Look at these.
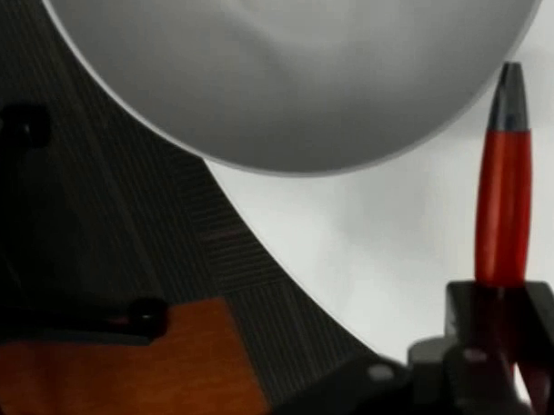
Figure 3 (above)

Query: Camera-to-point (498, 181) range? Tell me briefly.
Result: Approximately 15.8 centimeters.
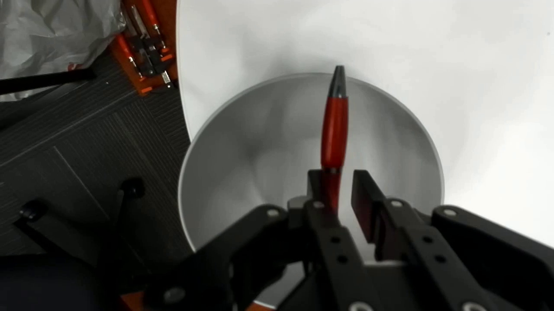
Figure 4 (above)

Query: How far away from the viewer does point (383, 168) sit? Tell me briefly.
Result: The camera is 24.9 centimeters from point (383, 168).
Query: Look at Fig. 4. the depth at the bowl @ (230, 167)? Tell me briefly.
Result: Somewhere near 24.2 centimeters.
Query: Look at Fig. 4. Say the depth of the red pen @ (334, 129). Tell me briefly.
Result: I'd say 16.7 centimeters.
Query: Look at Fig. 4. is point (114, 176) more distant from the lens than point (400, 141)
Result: yes
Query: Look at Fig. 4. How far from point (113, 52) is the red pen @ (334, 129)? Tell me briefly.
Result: Around 97.9 centimeters, point to point.
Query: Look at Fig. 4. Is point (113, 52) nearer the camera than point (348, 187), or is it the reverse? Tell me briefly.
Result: The nearer one is point (348, 187).
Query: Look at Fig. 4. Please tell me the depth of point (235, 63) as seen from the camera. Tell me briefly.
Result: Around 24.3 centimeters.
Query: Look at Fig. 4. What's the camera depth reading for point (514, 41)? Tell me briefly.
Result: Close to 23.4 centimeters.
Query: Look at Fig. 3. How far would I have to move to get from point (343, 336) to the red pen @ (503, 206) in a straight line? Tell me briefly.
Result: 104.9 centimeters
